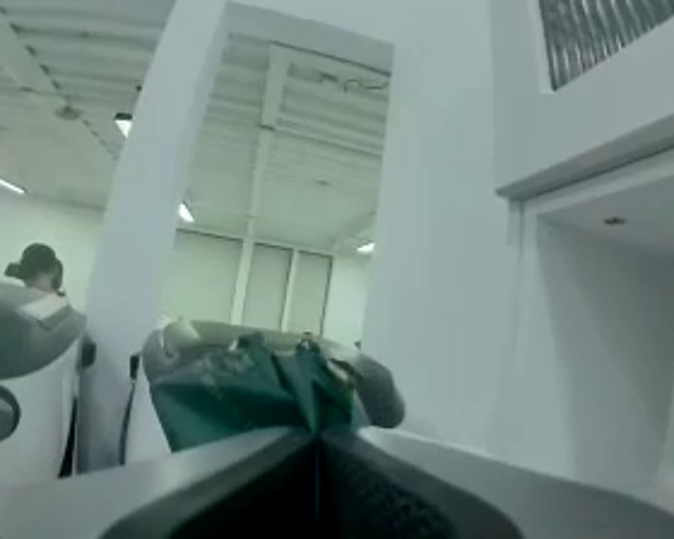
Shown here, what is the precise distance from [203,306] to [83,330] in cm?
425.6

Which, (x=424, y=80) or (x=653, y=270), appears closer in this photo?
(x=653, y=270)

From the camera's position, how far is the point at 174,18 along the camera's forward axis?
1.217m

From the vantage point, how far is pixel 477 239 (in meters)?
0.755

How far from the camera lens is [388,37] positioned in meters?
1.460

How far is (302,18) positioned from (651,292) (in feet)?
5.268

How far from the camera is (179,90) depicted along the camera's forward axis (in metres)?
1.208

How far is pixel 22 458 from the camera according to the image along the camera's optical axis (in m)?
0.454

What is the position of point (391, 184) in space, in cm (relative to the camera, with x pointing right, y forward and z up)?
(20.8, 135.3, 32.4)

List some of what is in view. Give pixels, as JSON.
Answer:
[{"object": "pack", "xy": [249, 374]}]

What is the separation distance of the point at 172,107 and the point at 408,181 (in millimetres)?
907

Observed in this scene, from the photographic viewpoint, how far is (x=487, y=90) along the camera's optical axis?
0.773m

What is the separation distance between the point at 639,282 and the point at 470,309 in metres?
0.466

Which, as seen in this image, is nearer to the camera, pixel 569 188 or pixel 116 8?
pixel 569 188

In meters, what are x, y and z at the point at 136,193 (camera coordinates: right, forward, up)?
(-0.703, 1.147, 0.261)

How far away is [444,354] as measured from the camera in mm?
804

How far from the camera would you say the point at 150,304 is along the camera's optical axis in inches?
45.22

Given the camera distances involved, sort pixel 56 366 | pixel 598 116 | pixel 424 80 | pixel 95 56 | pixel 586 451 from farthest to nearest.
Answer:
pixel 95 56, pixel 424 80, pixel 56 366, pixel 586 451, pixel 598 116
